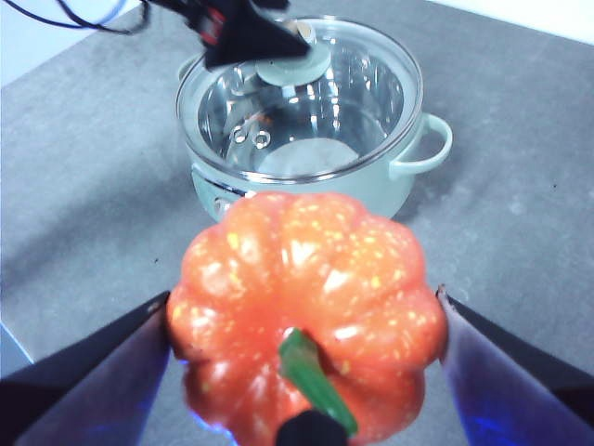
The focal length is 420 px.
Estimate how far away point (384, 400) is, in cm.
11.0
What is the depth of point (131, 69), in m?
0.698
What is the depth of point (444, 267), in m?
0.439
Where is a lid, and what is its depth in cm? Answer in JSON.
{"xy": [310, 118], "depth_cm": 53.9}
